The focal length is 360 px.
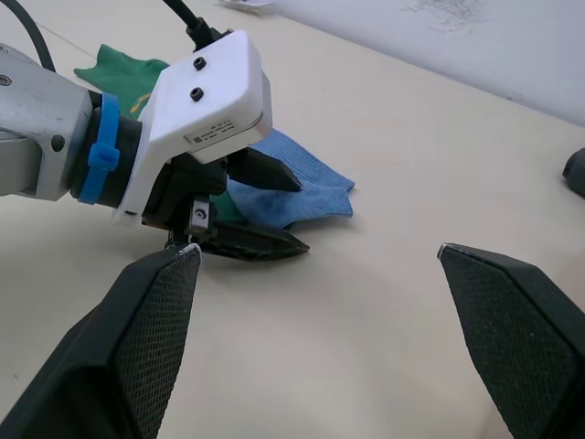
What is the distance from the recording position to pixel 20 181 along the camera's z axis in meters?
0.163

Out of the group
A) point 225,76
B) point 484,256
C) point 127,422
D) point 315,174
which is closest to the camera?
point 127,422

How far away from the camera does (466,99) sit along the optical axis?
0.542m

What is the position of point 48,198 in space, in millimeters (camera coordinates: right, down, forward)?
(-121, -10, 177)

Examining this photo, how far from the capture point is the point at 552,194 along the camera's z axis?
37.1 cm

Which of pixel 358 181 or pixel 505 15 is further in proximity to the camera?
pixel 505 15

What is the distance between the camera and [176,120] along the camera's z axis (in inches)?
6.36

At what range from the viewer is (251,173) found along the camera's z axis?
0.820 ft

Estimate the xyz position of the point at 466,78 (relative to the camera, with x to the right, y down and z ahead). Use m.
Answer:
(0.299, -0.239, 0.609)

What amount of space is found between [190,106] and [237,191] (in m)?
0.119

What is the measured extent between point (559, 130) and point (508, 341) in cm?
56.8

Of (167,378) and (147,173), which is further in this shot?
(147,173)

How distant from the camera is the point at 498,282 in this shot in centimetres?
7.4

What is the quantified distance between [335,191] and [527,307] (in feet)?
0.768

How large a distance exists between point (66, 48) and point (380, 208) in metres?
0.465

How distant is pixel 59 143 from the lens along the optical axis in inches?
6.40

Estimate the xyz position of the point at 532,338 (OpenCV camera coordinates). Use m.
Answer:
(0.044, 0.022, 0.064)

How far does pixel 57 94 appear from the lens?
0.539 feet

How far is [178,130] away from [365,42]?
63.5cm

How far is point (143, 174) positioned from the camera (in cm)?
17.4

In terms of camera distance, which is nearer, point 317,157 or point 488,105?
point 317,157

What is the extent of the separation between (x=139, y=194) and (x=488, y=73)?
61.1 cm

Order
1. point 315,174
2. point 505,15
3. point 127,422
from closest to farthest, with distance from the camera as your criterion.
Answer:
point 127,422 < point 315,174 < point 505,15
